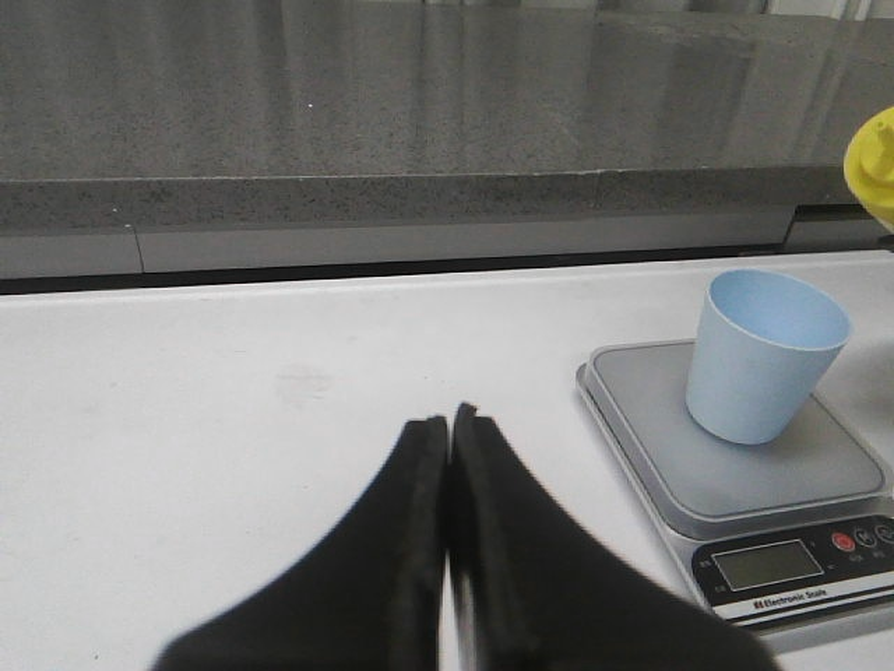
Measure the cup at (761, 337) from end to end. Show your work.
True size ≈ 10.1 cm
Endpoints: (703, 425), (800, 280)
Size in pixels = √((800 - 703)² + (425 - 280)²) = 174 px
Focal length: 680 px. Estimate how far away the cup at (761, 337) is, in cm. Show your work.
Depth = focal length · true size / size in pixels = 680 · 10.1 / 174 = 39.5 cm
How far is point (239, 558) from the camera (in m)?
0.36
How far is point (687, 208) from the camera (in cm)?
62.0
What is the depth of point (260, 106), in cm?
63.7
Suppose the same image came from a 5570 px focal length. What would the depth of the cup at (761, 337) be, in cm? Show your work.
Depth = focal length · true size / size in pixels = 5570 · 10.1 / 174 = 323.3 cm
